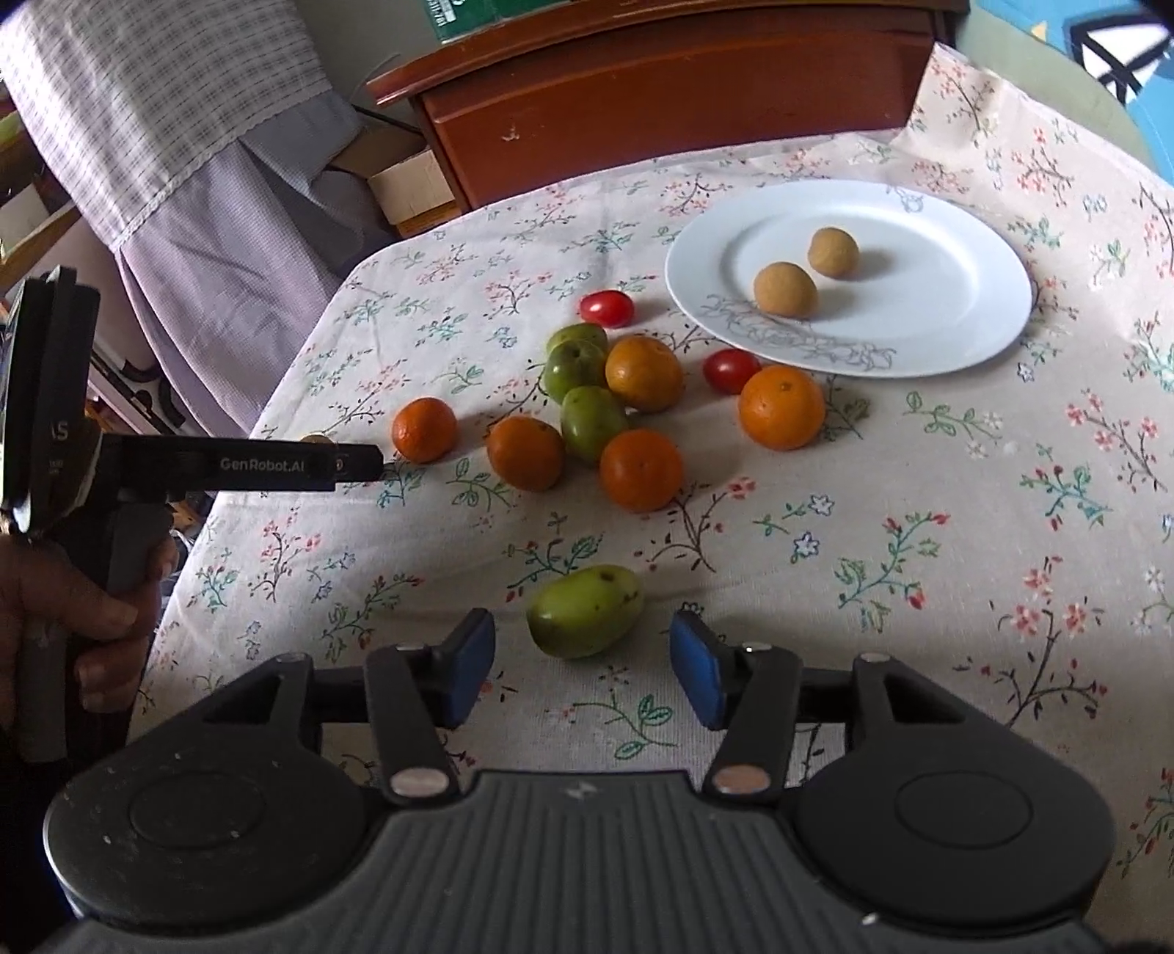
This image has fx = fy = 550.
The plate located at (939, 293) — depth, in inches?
about 8.8 inches
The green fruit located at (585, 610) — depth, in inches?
about 5.7 inches
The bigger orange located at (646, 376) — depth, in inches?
about 8.7 inches
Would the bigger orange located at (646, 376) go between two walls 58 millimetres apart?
yes
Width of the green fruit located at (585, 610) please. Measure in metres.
about 0.034 metres
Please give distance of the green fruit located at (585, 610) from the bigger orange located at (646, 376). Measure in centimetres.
about 11.3 centimetres
